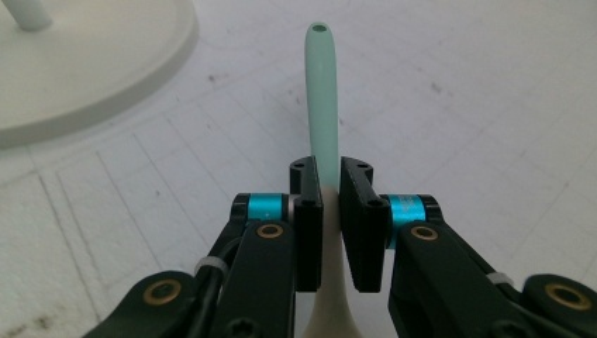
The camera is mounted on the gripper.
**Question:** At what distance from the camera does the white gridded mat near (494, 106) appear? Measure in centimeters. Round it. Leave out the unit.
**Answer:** 19

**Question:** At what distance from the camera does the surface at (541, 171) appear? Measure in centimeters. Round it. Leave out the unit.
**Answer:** 16

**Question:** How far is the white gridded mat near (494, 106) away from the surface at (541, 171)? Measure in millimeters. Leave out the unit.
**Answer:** 51

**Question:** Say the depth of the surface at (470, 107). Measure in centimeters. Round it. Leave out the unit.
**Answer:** 19

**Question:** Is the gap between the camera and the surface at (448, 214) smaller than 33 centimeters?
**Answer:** Yes.

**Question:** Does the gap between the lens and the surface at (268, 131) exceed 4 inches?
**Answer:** Yes.

